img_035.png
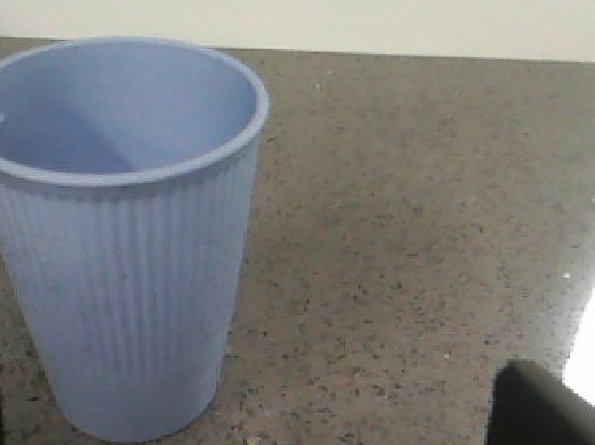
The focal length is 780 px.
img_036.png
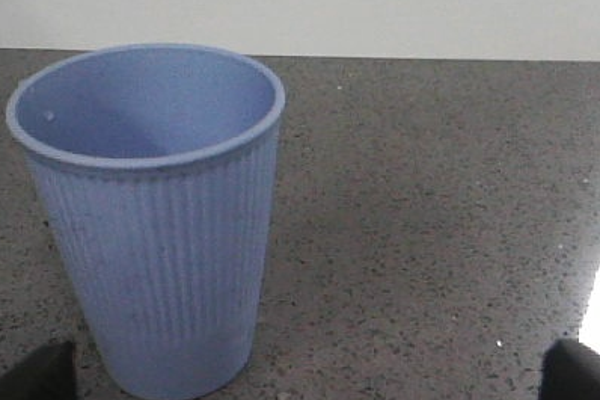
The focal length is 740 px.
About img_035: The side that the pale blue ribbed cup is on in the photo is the left.
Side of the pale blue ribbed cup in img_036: left.
